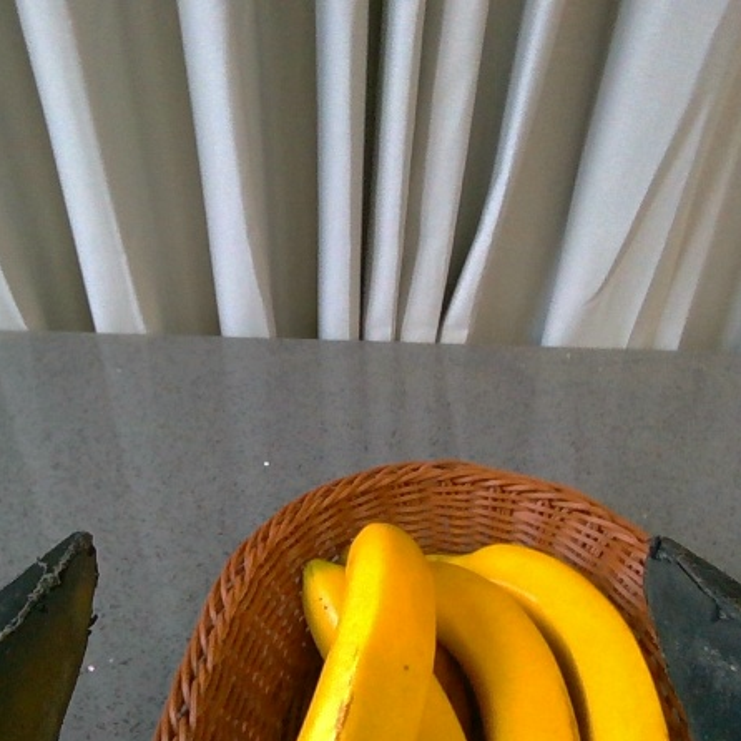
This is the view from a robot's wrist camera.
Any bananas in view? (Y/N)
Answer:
Y
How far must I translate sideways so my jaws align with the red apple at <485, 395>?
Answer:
I can't spot any red apple.
